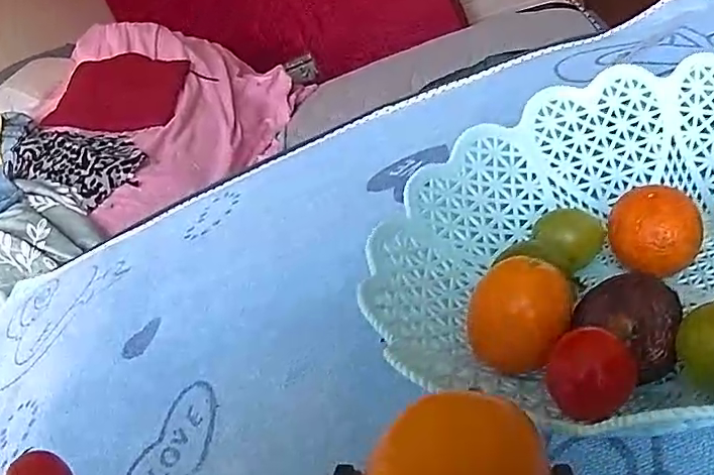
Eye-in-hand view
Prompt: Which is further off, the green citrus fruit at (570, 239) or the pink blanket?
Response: For the green citrus fruit at (570, 239) versus the pink blanket, the deeper object is the pink blanket.

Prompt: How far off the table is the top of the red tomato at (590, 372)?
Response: The top of the red tomato at (590, 372) is 1.4 inches above the table.

